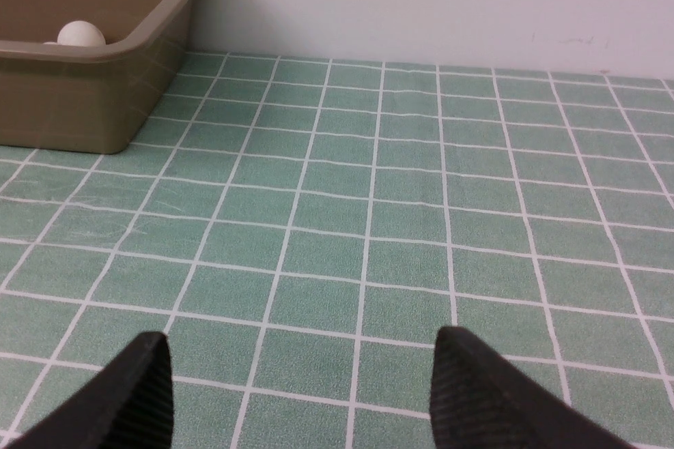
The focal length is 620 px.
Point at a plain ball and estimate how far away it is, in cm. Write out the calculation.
Position in the image: (80, 33)
Edge pixels: (59, 33), (102, 33)
Size in pixels = 102 - 59 = 43 px
Actual size ≈ 3.5 cm
Depth = focal length · actual size / size in pixels = 620 · 3.5 / 43 = 50.5 cm
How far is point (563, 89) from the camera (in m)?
0.53
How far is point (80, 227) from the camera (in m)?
0.38
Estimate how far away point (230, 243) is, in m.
0.37
